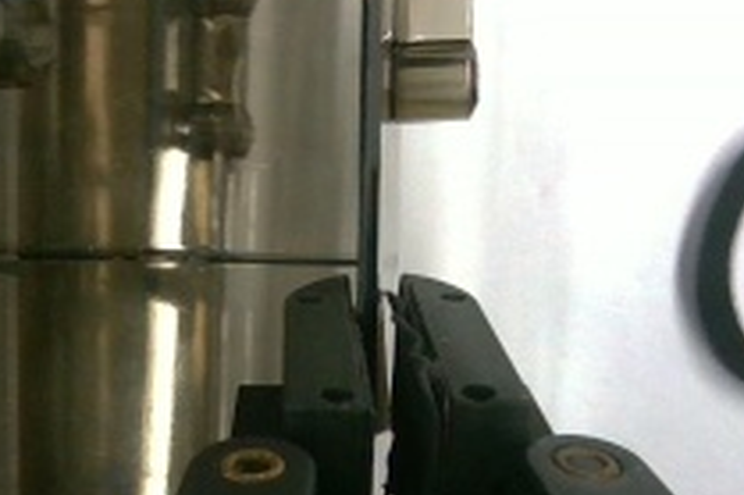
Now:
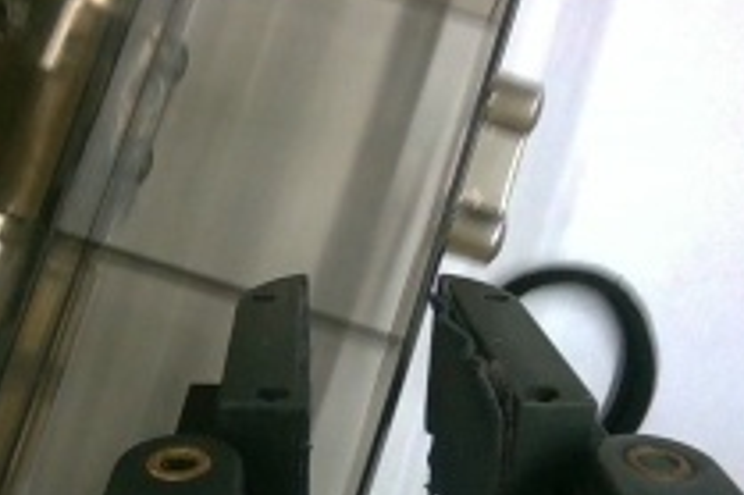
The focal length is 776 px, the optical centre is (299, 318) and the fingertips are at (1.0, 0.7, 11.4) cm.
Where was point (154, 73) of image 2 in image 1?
[215, 13]
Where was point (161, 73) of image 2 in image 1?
[226, 9]
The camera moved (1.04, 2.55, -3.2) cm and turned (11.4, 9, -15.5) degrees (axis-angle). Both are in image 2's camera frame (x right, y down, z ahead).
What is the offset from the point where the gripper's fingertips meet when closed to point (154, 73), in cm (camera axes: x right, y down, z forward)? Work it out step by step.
Same point in image 1: (215, 13)
Lens distortion: small
With the camera's turn undone = (215, 13) rotated by (-11.4, -9, 15.5) degrees = (161, 148)
Parallax in y = 148 - 73 = 75 px
Pixels from centre = 148 - 318 = -170 px
Depth = (focal length * move down - pixels from centre * move ahead) / parallax = (776 * 2.55 - (-170) * (-3.2)) / 75 = (1978.8 - 544) / 75 = 1434.8 / 75 = 19.1 cm
Right of the camera = (x - centre x) * depth / focal length = (154 - 299) * 19.1 / 776 = -3.6 cm
Down from the camera = (y - centre y) * depth / focal length = (73 - 318) * 19.1 / 776 = -6.0 cm
Offset = (right, down, depth) - fingertips = (-3.6, -6.0, 19.1) - (1.0, 0.7, 11.4) = (-4.6, -6.7, 7.7) cm
Would the fingertips close on that exact spot? no
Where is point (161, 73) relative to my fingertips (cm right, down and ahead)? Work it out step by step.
Same point in image 1: (226, 9)
Lens distortion: small
With the camera's turn undone = (226, 9) rotated by (-11.4, -9, 15.5) degrees = (172, 148)
Parallax in y = 148 - 73 = 75 px
Pixels from centre = 148 - 318 = -170 px
Depth = (focal length * move down - pixels from centre * move ahead) / parallax = (776 * 2.55 - (-170) * (-3.2)) / 75 = (1978.8 - 544) / 75 = 1434.8 / 75 = 19.1 cm
Right of the camera = (x - centre x) * depth / focal length = (161 - 299) * 19.1 / 776 = -3.4 cm
Down from the camera = (y - centre y) * depth / focal length = (73 - 318) * 19.1 / 776 = -6.0 cm
Offset = (right, down, depth) - fingertips = (-3.4, -6.0, 19.1) - (1.0, 0.7, 11.4) = (-4.4, -6.7, 7.7) cm
Would the fingertips close on that exact spot? no
